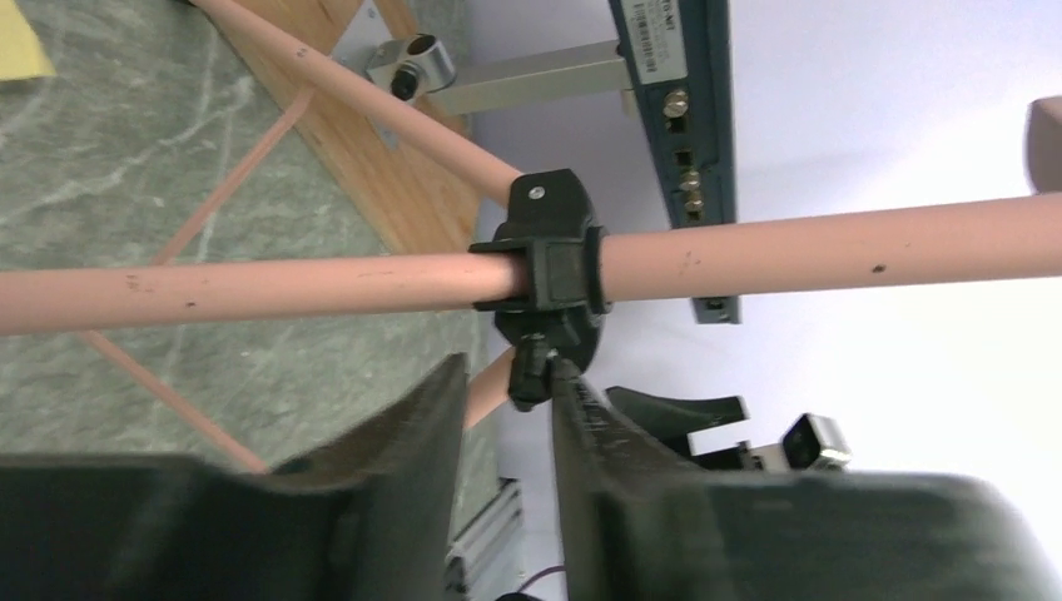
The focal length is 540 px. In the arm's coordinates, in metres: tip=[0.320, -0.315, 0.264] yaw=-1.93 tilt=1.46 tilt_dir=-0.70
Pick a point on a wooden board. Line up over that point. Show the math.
Wooden board: at (415, 200)
Going straight down, the gripper lands at: (507, 367)
Error right in the image ~ 0.282 m, ignoring height (the point only appears left of the landing spot because of the viewpoint)
Error up in the image ~ 0.242 m
Image right, in the arm's axes = (cos(yaw), sin(yaw)) = (cos(-1.93), sin(-1.93)) = (-0.352, -0.936)
Image up, in the arm's axes = (-sin(yaw), cos(yaw)) = (0.936, -0.352)
Move = error right * image right + error up * image up = 0.282 * (-0.352, -0.936) + 0.242 * (0.936, -0.352) = (0.127, -0.349) m
Goal = tip + move = (0.320, -0.315) + (0.127, -0.349) = (0.447, -0.664) m
Distance to move = sqrt(0.127**2 + (-0.349)**2) = 0.371 m
Already lined up (within 0.02 m)? 0.371 >= 0.02, so no
